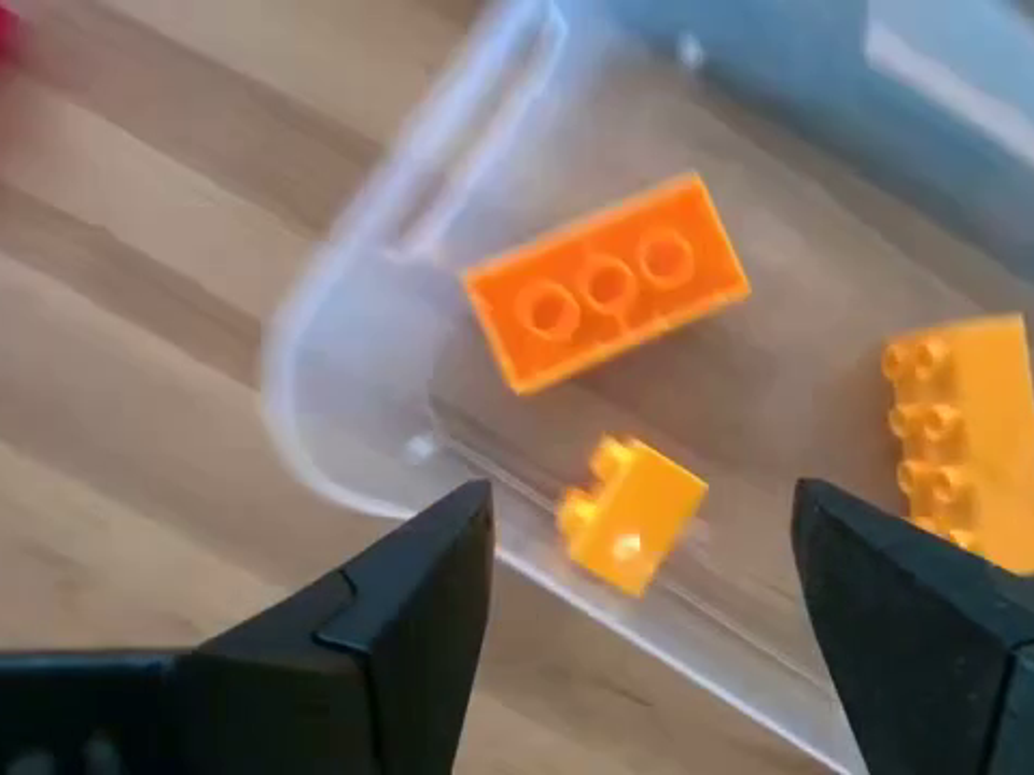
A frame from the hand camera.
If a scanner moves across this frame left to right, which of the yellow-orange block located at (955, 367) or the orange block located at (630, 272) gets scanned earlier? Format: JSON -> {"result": "the orange block"}
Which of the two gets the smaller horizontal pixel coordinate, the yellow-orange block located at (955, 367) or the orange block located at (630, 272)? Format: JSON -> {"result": "the orange block"}
